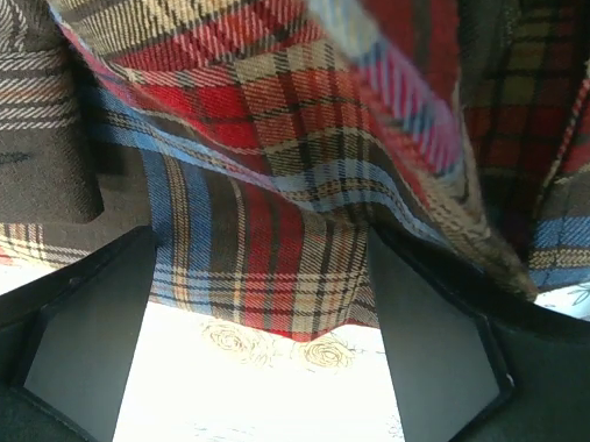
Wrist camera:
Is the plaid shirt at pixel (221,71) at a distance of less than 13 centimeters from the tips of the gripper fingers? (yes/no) yes
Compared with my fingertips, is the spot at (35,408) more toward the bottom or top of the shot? bottom
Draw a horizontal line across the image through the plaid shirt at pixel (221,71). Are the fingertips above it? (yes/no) no
